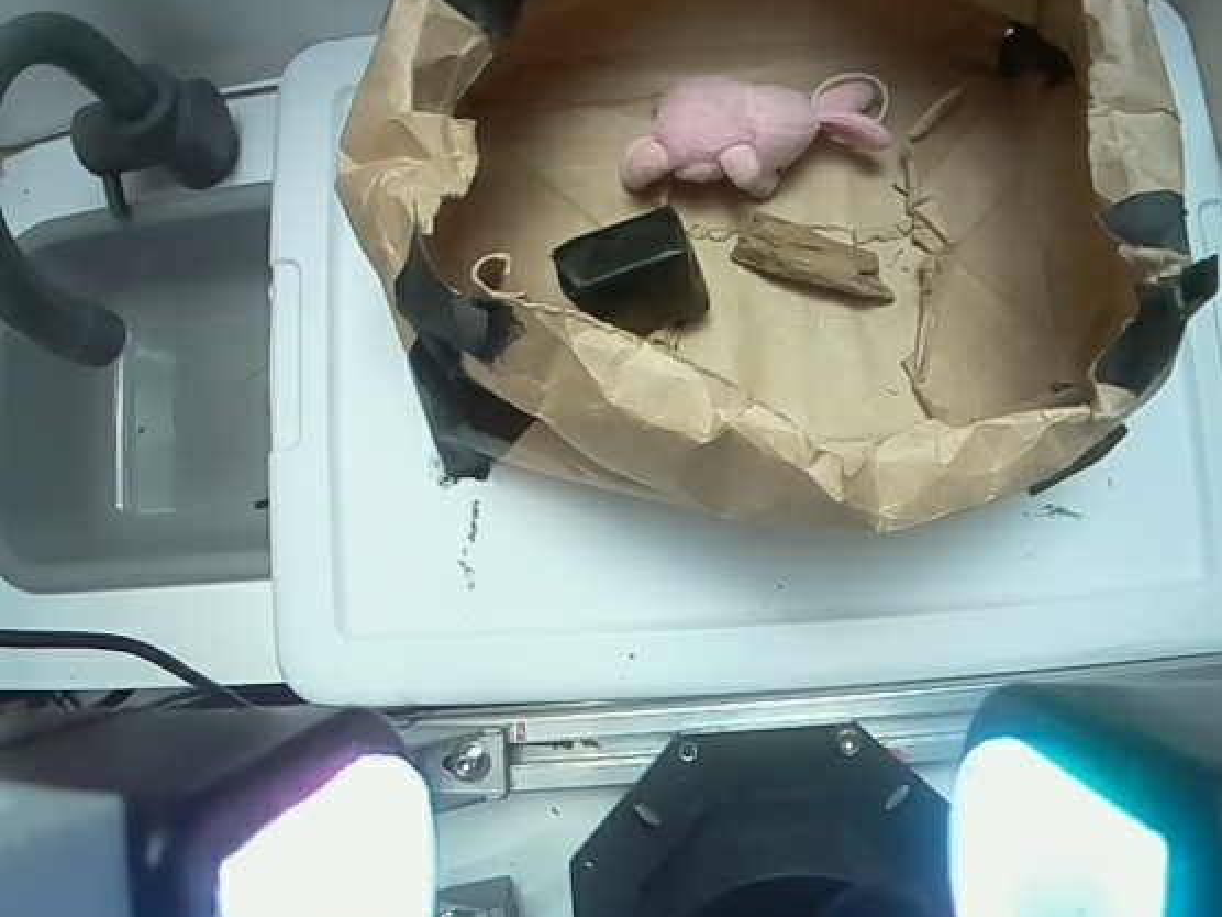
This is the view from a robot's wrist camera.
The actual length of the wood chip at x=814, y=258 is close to 63 mm.
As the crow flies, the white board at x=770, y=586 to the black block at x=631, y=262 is 135 mm.
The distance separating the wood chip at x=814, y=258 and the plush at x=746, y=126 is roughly 59 mm.
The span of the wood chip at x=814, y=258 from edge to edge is 25 mm.
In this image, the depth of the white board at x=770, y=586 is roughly 292 mm.
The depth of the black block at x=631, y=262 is 255 mm.
